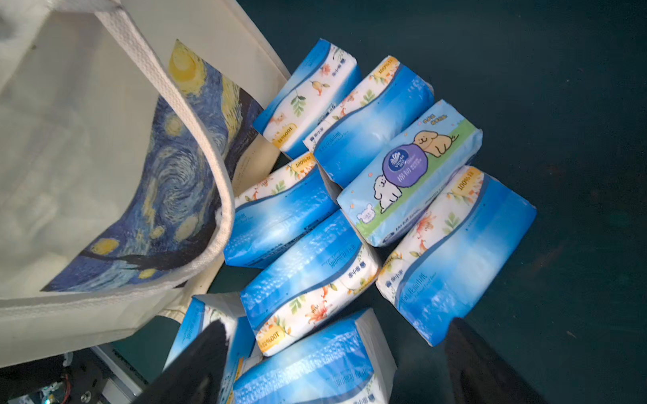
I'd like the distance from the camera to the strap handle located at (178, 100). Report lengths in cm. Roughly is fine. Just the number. 19
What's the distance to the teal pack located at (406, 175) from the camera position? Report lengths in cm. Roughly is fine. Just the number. 24
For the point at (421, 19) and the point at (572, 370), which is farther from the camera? point at (421, 19)
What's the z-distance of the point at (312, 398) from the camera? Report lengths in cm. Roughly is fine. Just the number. 23
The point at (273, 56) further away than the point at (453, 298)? Yes.
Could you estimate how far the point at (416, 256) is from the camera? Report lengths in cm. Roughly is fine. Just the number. 23
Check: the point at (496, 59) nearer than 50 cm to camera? Yes.
